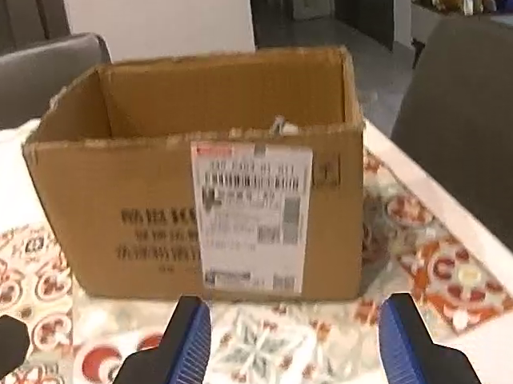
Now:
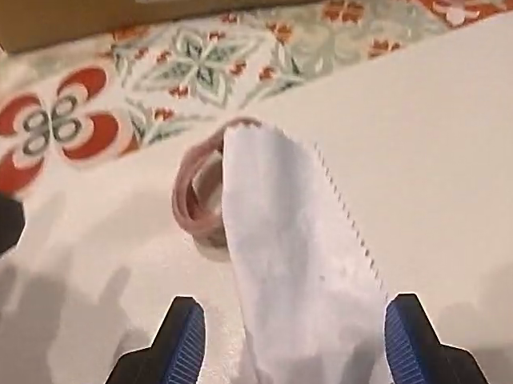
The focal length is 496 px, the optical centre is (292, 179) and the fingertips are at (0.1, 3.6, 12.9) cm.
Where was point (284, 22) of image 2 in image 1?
[324, 319]
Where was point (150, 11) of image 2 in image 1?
[215, 293]
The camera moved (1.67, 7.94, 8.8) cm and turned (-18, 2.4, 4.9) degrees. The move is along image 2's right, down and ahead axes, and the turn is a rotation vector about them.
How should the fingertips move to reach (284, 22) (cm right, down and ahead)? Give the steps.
In image 1: (324, 319)
Lens distortion: too large to triangulate
Depth ≈ 27.9 cm
Right of the camera ≈ -0.5 cm
Down from the camera ≈ -9.2 cm
Offset = (right, down, depth) - fingertips = (-0.5, -9.2, 27.9) - (0.1, 3.6, 12.9) = (-0.6, -12.8, 15.0) cm
Would the fingertips close on that exact spot? no
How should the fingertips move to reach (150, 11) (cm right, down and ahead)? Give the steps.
In image 1: (215, 293)
Lens distortion: too large to triangulate
Depth ≈ 28.4 cm
Right of the camera ≈ -8.8 cm
Down from the camera ≈ -10.4 cm
Offset = (right, down, depth) - fingertips = (-8.8, -10.4, 28.4) - (0.1, 3.6, 12.9) = (-8.9, -14.0, 15.5) cm
Would the fingertips close on that exact spot? no
